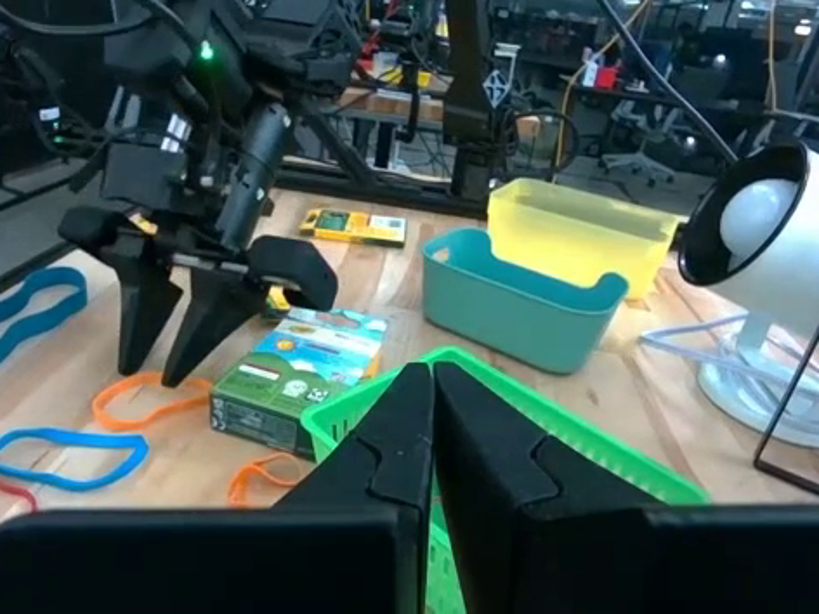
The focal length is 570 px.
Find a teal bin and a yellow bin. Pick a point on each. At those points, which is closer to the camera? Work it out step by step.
Teal bin: at (540, 318), depth ≈ 40.8 cm
Yellow bin: at (571, 233), depth ≈ 57.6 cm
Compare the depths: 40.8 < 57.6
Answer: teal bin
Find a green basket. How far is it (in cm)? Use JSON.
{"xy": [332, 417], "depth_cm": 27.0}
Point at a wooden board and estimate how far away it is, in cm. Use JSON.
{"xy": [632, 391], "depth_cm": 41.9}
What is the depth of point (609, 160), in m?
3.655
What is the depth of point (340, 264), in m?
0.564
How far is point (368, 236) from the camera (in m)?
0.619
